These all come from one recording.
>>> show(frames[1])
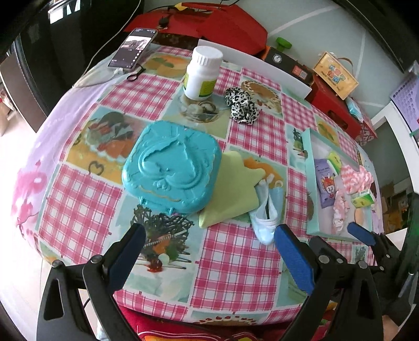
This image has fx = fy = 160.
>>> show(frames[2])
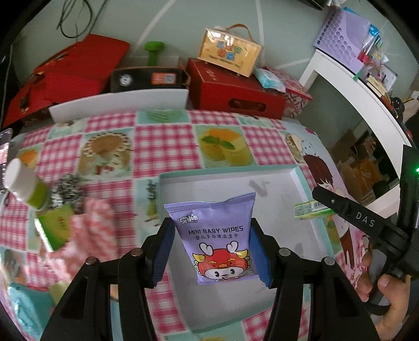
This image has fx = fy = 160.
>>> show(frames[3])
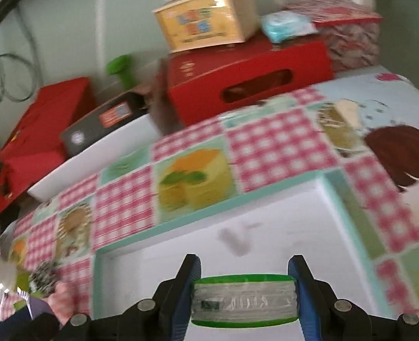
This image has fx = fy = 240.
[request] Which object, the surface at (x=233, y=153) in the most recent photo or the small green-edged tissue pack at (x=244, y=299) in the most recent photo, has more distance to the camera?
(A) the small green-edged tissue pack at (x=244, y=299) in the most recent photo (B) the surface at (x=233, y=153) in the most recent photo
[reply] (B) the surface at (x=233, y=153) in the most recent photo
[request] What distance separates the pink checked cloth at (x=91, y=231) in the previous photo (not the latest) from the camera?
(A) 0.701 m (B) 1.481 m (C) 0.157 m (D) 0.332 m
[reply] (C) 0.157 m
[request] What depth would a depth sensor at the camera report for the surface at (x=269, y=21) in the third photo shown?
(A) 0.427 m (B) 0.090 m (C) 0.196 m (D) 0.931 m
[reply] (A) 0.427 m
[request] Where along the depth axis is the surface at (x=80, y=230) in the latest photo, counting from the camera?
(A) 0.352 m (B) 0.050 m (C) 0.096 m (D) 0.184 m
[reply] (A) 0.352 m
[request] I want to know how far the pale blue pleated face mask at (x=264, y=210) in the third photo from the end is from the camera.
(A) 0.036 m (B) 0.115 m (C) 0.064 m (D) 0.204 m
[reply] (D) 0.204 m
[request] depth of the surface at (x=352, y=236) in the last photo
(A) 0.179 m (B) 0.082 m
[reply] (A) 0.179 m
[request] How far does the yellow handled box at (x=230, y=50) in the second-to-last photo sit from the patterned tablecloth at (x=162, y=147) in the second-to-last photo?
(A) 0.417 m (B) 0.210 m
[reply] (A) 0.417 m
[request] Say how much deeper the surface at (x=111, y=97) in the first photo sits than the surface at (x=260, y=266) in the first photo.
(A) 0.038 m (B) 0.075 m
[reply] (A) 0.038 m
